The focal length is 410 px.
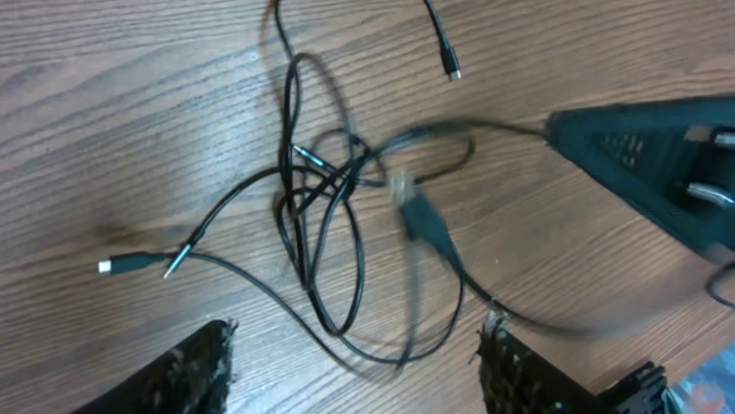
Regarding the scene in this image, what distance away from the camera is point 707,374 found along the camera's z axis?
92.3 cm

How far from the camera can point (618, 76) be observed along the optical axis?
1.592ft

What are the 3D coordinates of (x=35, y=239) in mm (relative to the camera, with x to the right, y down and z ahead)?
(-225, 22, 271)

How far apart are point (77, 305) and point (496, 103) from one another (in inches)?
15.81

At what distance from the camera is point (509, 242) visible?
0.440 m

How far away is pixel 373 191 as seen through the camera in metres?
0.370

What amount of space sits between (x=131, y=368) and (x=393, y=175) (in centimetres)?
26.1

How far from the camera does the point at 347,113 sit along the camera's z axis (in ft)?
1.159

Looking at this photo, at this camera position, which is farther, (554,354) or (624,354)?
(624,354)

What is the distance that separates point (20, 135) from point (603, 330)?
616mm

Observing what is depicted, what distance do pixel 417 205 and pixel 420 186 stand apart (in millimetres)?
18

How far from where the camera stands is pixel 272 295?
0.341m

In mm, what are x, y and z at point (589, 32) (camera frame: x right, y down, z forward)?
(252, -199, 460)

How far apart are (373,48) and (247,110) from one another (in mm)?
124

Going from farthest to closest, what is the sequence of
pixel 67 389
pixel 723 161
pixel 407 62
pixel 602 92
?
pixel 602 92 > pixel 407 62 > pixel 67 389 > pixel 723 161

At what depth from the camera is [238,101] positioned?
1.034ft

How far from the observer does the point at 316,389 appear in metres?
0.366

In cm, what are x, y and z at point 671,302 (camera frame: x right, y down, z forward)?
(42.1, 13.3, 56.8)

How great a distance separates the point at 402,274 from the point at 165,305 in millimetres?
204

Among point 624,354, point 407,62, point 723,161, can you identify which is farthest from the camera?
point 624,354

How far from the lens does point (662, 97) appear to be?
0.522 meters

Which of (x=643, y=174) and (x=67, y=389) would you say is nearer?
(x=643, y=174)

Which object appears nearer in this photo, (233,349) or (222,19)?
(222,19)
